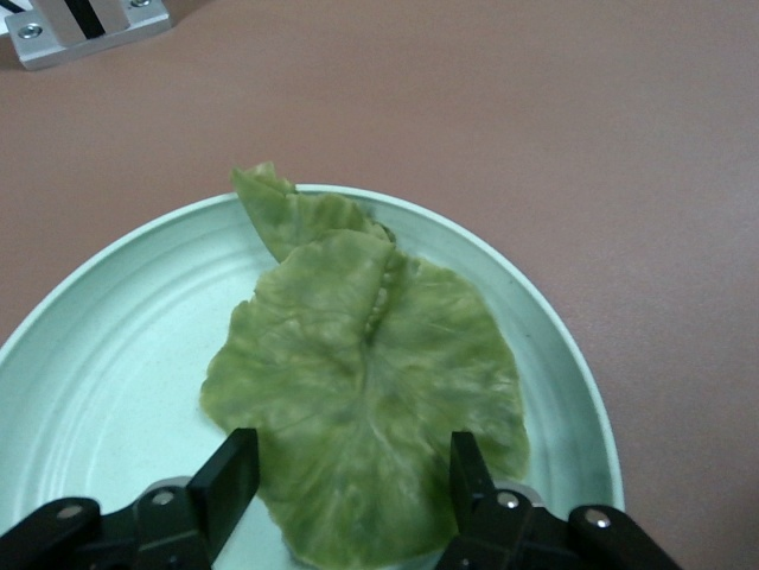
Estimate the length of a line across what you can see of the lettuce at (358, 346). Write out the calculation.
Physical span ≈ 10.1 cm
Endpoints: (225, 429), (465, 280)
Apparent span = √((465 - 225)² + (429 - 280)²) = 282 px
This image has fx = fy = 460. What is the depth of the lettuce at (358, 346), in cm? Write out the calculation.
Distance from the camera = focal length · physical span / apparent span = 460 · 10.1 / 282 = 16.5 cm
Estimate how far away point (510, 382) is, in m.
0.161
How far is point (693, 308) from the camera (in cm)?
19.0
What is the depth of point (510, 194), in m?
0.215
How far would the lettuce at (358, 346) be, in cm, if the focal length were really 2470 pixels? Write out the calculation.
Distance from the camera = focal length · physical span / apparent span = 2470 · 10.1 / 282 = 88.5 cm
